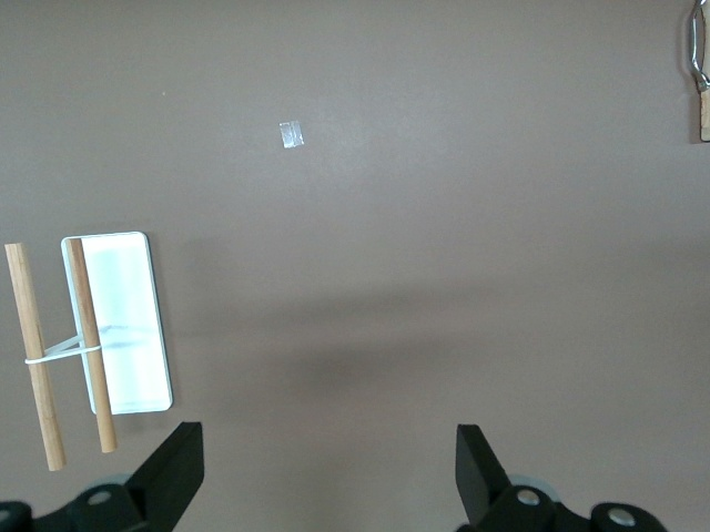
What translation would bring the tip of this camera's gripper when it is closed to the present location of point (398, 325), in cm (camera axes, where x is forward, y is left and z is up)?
(40.3, -6.3, -1.0)

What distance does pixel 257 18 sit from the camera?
0.512 metres

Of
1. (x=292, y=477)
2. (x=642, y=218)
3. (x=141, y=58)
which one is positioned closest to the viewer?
(x=141, y=58)

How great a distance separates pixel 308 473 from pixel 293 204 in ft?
1.216

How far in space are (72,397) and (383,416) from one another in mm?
420

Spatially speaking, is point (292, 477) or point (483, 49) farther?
point (292, 477)

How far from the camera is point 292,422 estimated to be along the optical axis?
58.4cm

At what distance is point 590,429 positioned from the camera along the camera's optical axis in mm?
591

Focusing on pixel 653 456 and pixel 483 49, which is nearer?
pixel 483 49

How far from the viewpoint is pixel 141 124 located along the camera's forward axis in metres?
0.527

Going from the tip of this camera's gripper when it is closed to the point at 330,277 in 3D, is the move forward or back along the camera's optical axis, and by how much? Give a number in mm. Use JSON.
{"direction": "forward", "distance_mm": 393}

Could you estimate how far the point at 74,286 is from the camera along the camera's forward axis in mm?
447

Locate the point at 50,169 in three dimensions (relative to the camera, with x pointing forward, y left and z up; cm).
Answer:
(53.3, 38.5, 12.7)

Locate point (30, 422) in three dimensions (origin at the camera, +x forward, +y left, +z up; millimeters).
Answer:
(578, 445, -206)

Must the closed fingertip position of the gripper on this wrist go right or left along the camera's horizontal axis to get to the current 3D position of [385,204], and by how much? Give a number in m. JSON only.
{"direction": "right", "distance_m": 0.045}

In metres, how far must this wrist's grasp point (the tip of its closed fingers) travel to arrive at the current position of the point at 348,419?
0.443

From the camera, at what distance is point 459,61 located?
0.522m

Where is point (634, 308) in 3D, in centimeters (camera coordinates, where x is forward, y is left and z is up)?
(56.8, -36.7, -5.1)

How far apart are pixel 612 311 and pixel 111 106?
2.275ft

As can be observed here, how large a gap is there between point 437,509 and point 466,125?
525mm

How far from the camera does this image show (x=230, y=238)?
21.58 inches

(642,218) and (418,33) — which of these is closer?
(418,33)

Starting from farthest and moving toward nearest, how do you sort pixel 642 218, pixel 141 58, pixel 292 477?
1. pixel 292 477
2. pixel 642 218
3. pixel 141 58

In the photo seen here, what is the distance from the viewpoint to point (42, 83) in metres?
0.518

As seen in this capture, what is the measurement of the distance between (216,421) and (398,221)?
0.364 m

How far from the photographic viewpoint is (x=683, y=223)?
55.3 cm

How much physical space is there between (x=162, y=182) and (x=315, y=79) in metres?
0.230
